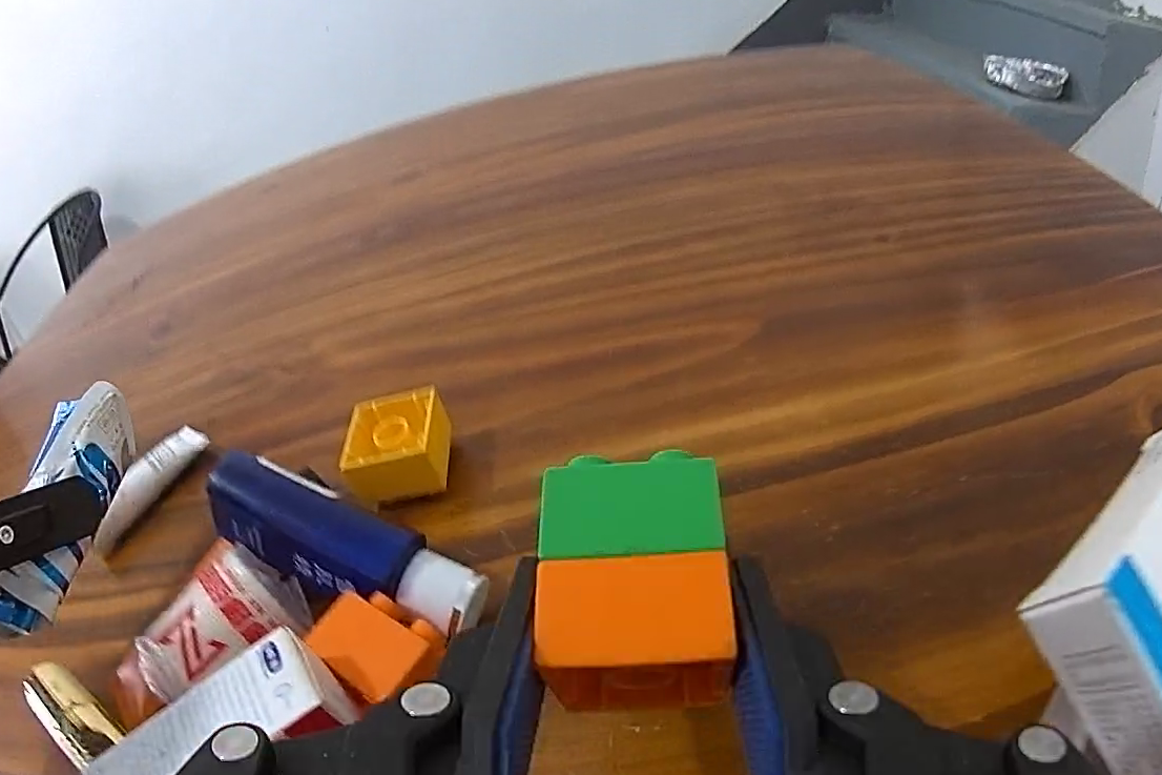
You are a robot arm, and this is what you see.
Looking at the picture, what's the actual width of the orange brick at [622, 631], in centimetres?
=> ~3.1 centimetres.
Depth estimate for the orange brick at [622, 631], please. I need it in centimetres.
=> ~9.5 centimetres.
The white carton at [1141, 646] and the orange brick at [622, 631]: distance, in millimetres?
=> ~83 millimetres.
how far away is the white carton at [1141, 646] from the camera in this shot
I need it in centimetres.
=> ~7.2 centimetres.
